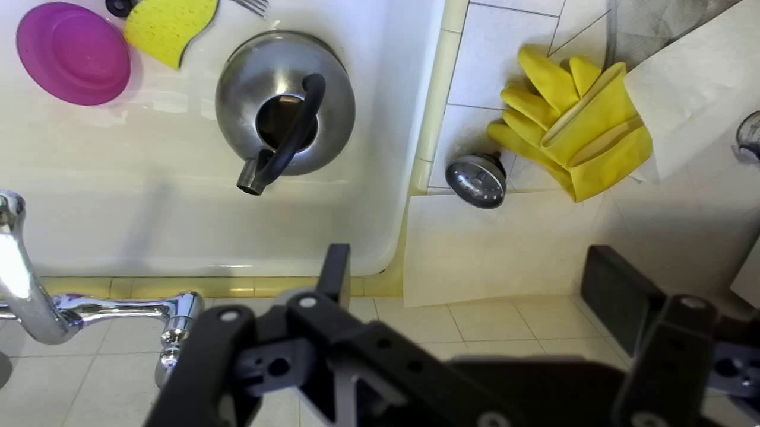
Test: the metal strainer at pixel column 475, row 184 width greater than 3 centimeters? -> yes
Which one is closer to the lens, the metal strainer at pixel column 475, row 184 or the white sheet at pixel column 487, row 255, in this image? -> the metal strainer
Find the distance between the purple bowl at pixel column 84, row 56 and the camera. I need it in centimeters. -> 57.0 centimeters
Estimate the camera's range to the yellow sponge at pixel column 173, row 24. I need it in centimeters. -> 55.4 centimeters
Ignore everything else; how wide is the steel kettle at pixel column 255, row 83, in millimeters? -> 182 millimeters
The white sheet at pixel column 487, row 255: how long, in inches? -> 11.6 inches
